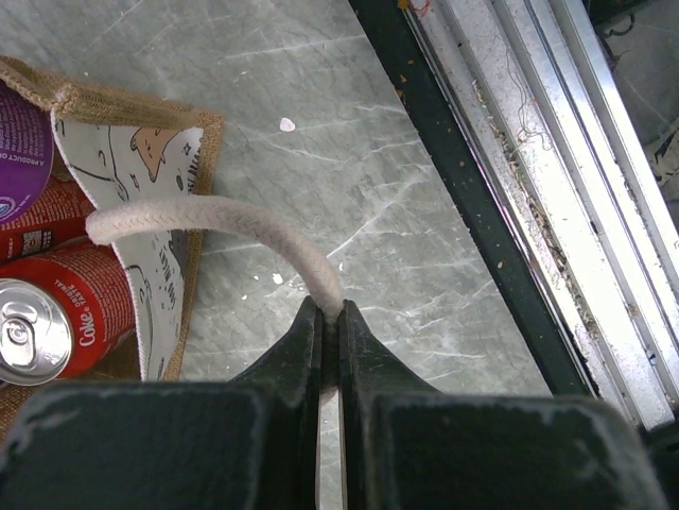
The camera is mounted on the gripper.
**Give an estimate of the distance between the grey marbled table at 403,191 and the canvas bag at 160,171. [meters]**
My estimate is 0.152 m.

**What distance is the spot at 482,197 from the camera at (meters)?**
The depth is 0.296 m.

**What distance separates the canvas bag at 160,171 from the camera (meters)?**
About 0.232 m.

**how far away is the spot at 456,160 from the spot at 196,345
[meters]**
Straight line: 0.234 m.

